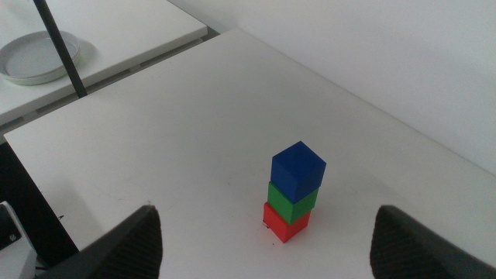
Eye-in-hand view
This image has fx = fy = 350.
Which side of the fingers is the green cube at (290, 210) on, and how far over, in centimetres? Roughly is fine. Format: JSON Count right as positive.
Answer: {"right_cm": 5}
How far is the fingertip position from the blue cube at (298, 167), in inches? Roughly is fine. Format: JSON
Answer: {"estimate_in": 13}
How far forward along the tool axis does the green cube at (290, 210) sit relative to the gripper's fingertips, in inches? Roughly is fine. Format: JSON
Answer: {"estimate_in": 12}
